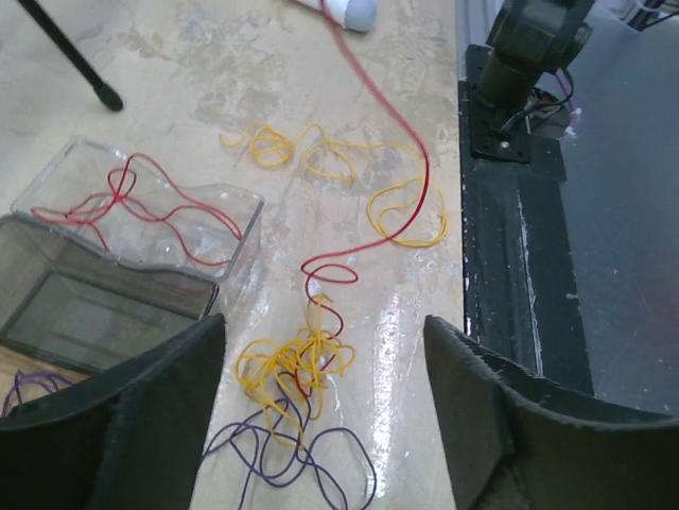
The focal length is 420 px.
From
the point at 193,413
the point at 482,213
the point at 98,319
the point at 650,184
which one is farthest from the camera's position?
the point at 650,184

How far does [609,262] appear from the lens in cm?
41.9

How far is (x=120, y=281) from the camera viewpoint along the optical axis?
340 mm

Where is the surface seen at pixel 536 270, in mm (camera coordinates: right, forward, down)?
(185, 401, 12)

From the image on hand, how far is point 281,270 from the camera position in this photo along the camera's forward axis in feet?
1.207

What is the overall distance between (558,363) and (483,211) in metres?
0.164

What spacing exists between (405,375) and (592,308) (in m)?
0.198

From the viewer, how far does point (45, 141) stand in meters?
0.394

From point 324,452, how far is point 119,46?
48.6 centimetres

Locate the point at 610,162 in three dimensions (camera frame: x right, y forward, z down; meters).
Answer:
(0.317, 0.491, -0.116)

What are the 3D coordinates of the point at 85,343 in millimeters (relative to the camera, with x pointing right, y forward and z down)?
(-200, 313, 65)

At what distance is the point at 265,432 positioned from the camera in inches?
11.96

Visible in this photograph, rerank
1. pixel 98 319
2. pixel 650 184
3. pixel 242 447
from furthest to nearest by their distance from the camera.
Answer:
pixel 650 184 → pixel 98 319 → pixel 242 447

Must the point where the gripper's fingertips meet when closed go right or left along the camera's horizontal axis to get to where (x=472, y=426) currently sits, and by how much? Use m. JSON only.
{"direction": "right", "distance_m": 0.038}

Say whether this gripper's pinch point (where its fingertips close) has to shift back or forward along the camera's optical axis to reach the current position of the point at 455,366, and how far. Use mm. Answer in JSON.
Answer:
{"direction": "back", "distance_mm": 39}

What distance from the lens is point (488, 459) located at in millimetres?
86

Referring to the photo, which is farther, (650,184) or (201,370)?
(650,184)

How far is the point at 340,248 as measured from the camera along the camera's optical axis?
388mm

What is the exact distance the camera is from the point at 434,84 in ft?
1.715

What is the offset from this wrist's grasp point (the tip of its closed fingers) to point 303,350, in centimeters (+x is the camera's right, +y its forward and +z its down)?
(-2.6, 18.7, 5.0)

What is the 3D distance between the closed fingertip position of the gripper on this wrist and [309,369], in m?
0.192

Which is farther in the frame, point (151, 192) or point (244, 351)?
point (151, 192)

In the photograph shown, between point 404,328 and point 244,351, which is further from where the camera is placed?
point 404,328

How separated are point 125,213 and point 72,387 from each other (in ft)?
1.066

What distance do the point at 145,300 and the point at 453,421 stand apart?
296 millimetres

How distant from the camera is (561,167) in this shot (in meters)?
0.475

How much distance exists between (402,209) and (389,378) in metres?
0.170
